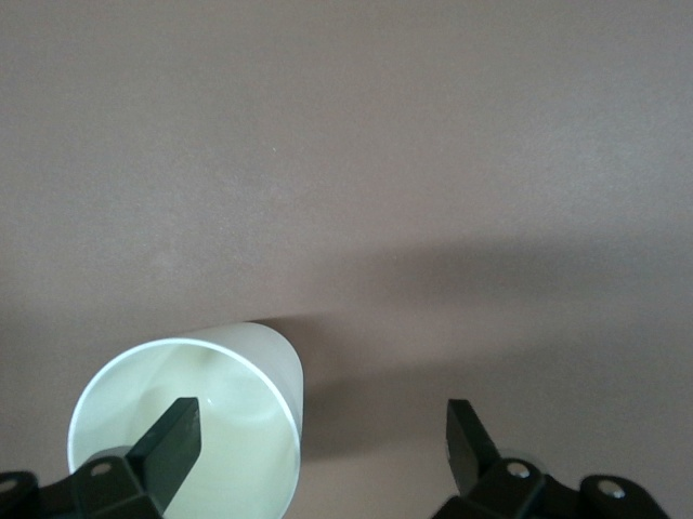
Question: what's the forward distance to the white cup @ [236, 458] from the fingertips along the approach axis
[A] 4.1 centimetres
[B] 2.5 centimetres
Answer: [B] 2.5 centimetres

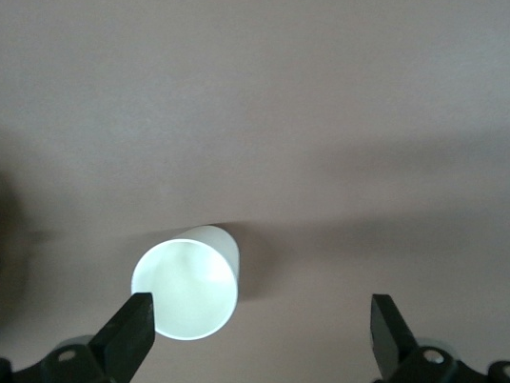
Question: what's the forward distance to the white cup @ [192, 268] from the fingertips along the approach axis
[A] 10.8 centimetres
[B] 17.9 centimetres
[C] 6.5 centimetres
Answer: [B] 17.9 centimetres

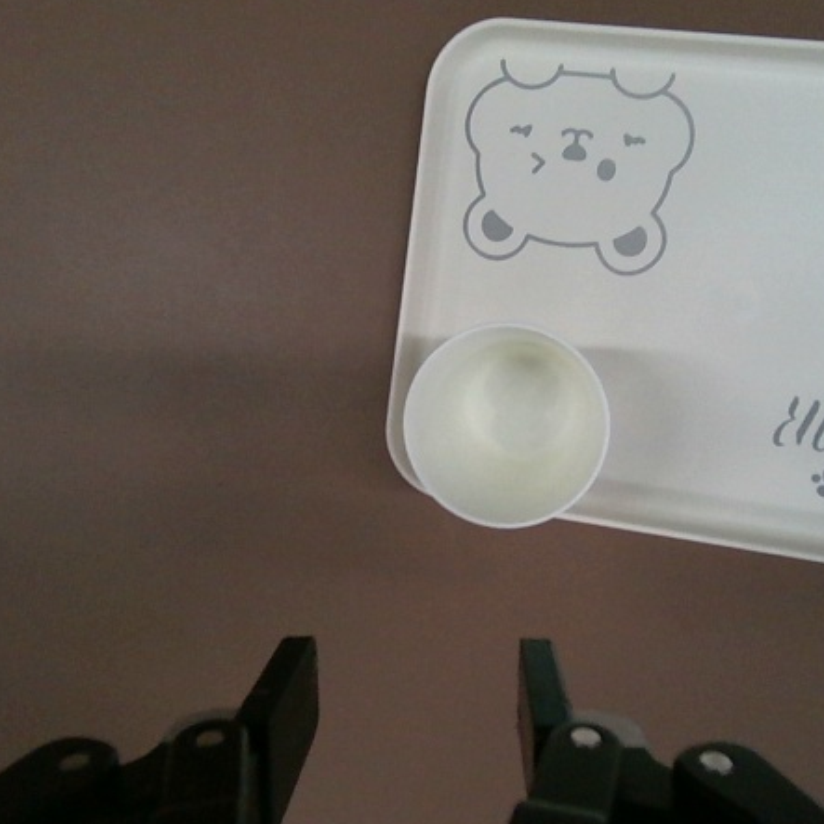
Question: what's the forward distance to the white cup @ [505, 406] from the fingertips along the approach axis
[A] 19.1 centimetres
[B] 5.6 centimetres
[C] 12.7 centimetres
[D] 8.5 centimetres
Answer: [A] 19.1 centimetres

